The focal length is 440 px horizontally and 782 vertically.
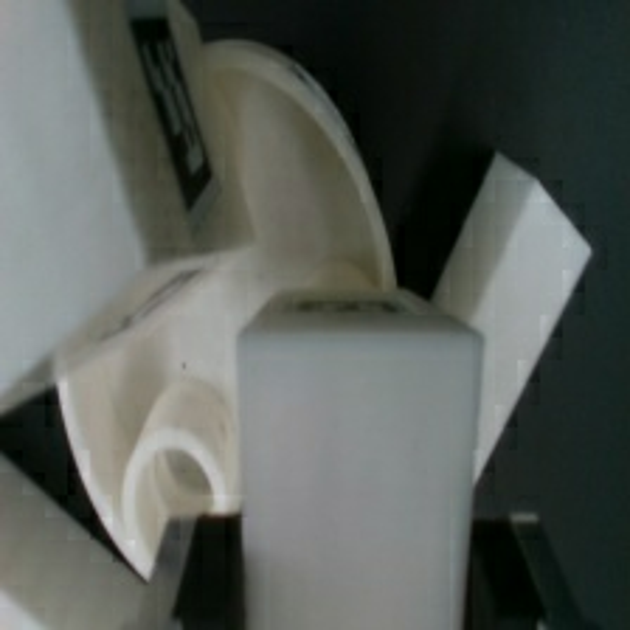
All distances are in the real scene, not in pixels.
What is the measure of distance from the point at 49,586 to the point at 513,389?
15.9cm

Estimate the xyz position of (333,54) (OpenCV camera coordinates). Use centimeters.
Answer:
(0.4, -4.5, 14.0)

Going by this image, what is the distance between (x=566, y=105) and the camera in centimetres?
14.2

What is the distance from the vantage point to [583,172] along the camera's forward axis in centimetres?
14.6

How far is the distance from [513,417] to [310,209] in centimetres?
8.7

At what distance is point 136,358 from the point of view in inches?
5.96

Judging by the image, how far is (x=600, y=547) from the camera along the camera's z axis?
0.570 feet

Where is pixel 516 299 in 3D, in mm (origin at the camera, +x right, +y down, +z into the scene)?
(54, -2, 122)

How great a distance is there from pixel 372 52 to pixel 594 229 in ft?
0.270

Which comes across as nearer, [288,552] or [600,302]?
[288,552]

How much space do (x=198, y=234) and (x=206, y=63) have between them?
49mm

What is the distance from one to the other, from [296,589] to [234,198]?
6.7cm

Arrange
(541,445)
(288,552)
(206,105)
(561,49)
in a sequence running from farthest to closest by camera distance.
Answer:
1. (541,445)
2. (561,49)
3. (206,105)
4. (288,552)

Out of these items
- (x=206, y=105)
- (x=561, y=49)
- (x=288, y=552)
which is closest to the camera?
(x=288, y=552)

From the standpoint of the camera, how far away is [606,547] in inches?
6.84

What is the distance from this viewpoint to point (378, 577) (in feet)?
0.221

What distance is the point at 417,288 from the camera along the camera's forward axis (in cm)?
15.4

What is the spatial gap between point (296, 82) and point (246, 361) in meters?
0.073

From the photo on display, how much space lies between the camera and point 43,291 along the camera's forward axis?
0.060 metres

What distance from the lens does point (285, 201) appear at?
142 millimetres

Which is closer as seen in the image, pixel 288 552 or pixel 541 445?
pixel 288 552

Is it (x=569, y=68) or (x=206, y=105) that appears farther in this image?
(x=569, y=68)

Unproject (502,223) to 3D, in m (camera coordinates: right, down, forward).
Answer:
(0.051, -0.013, 0.124)
